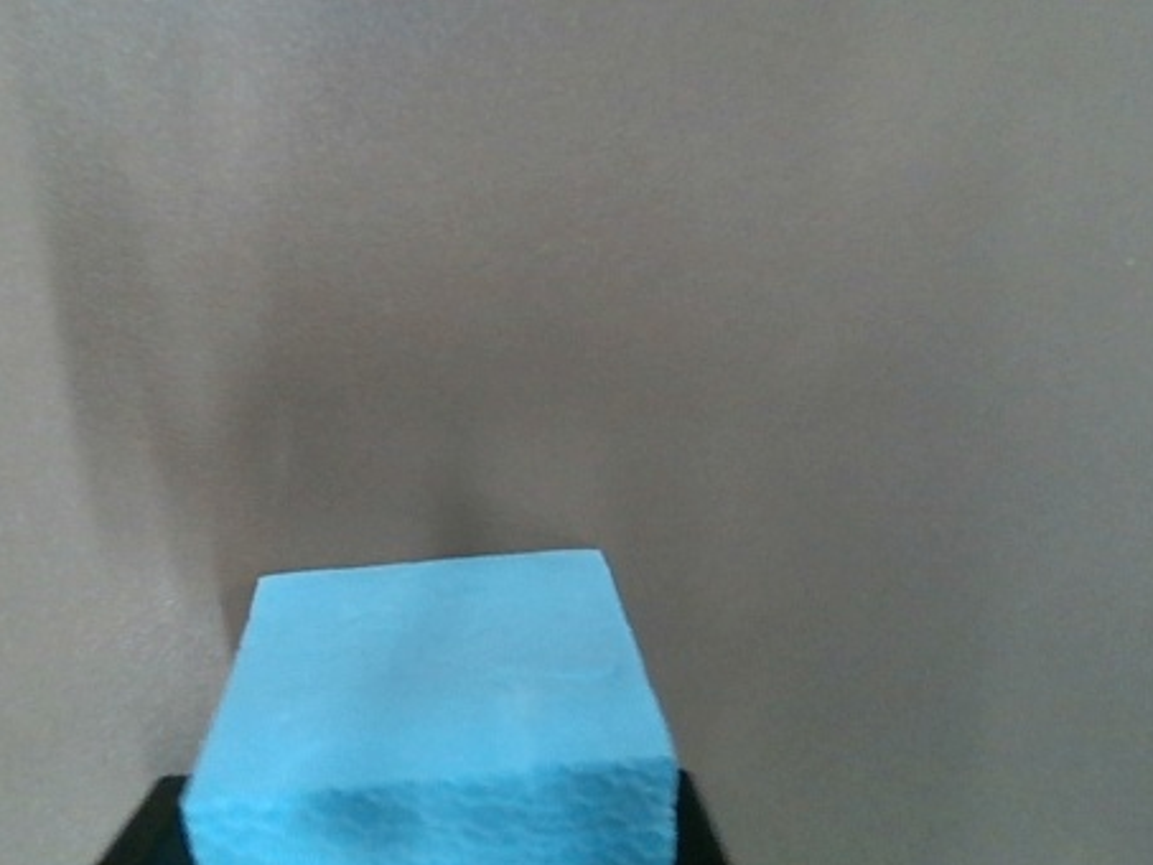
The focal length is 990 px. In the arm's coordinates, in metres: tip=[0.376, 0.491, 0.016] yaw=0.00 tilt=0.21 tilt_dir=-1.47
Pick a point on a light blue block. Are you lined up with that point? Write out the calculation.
Light blue block: pixel (428, 800)
Going straight down, the gripper lands at: (425, 807)
Error right in the picture ≈ 0.003 m
Error up in the picture ≈ 0.029 m
Picture right, in the arm's axes = (cos(yaw), sin(yaw)) = (cos(0.00), sin(0.00)) = (1.000, 0.000)
Picture up, in the arm's axes = (-sin(yaw), cos(yaw)) = (0.000, 1.000)
Move = error right * picture right + error up * picture up = 0.003 * (1.000, 0.000) + 0.029 * (0.000, 1.000) = (0.003, 0.029) m
New position = tip + move = (0.376, 0.491) + (0.003, 0.029) = (0.379, 0.520) m
Distance to move = sqrt(0.003^2 + 0.029^2) = 0.029 m
Lined up (within 0.02 m)? 0.029 >= 0.02, so no
